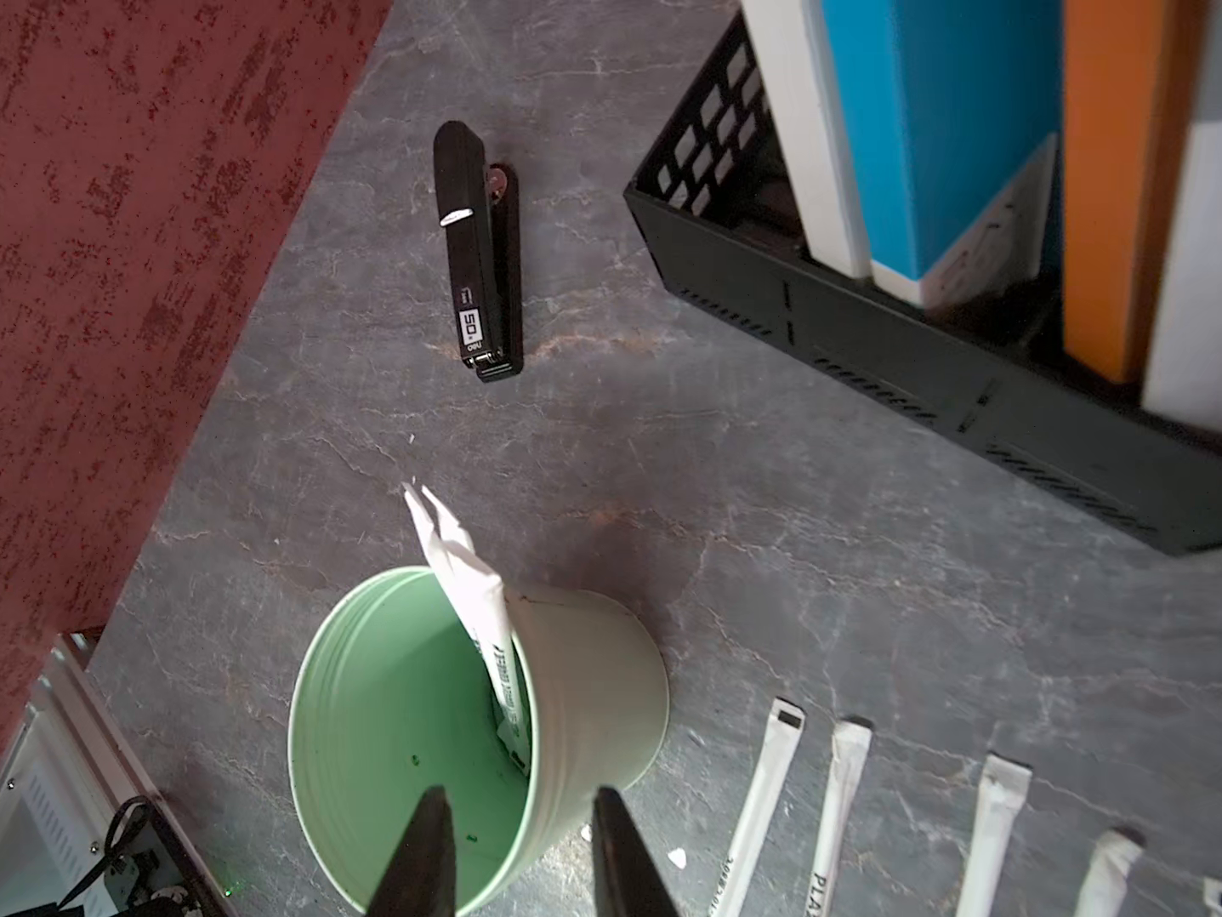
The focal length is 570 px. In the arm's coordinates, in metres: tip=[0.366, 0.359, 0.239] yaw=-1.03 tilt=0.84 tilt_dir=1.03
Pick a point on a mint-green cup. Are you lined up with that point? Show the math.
Mint-green cup: pixel (392, 725)
Spot straight below the gripper: (734, 716)
Error right in the image ≈ -0.128 m
Error up in the image ≈ -0.003 m
Image right, in the arm's axes = (cos(yaw), sin(yaw)) = (cos(-1.03), sin(-1.03)) = (0.515, -0.857)
Image up, in the arm's axes = (-sin(yaw), cos(yaw)) = (0.857, 0.515)
Move = error right × image right + error up × image up = -0.128 × (0.515, -0.857) + (-0.003) × (0.857, 0.515) = (-0.068, 0.108) m
New position = tip + move = (0.366, 0.359) + (-0.068, 0.108) = (0.298, 0.467) m
Distance to move = √((-0.068)² + 0.108²) = 0.128 m
Lined up (within 0.02 m)? 0.128 ≥ 0.02, so no
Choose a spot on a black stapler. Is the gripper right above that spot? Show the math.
Black stapler: pixel (477, 193)
Spot straight below the gripper: (734, 716)
Error right in the image ≈ -0.123 m
Error up in the image ≈ 0.290 m
Image right, in the arm's axes = (cos(yaw), sin(yaw)) = (cos(-1.03), sin(-1.03)) = (0.515, -0.857)
Image up, in the arm's axes = (-sin(yaw), cos(yaw)) = (0.857, 0.515)
Move = error right × image right + error up × image up = -0.123 × (0.515, -0.857) + 0.290 × (0.857, 0.515) = (0.185, 0.255) m
New position = tip + move = (0.366, 0.359) + (0.185, 0.255) = (0.551, 0.614) m
Distance to move = √(0.185² + 0.255²) = 0.315 m
Lined up (within 0.02 m)? 0.315 ≥ 0.02, so no
